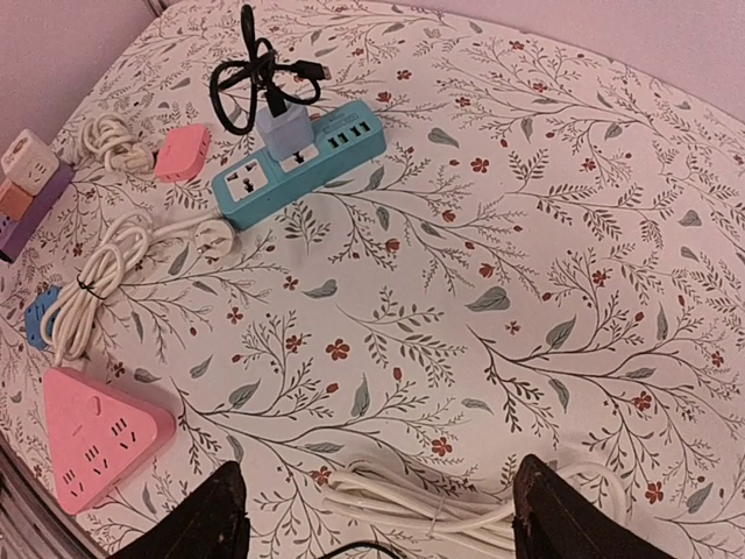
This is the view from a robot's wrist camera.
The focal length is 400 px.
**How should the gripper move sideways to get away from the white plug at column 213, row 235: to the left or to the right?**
right

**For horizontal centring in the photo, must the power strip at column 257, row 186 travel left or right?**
right

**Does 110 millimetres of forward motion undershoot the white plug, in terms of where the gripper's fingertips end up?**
yes

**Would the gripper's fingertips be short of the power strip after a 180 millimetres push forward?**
yes

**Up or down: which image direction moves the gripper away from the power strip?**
down

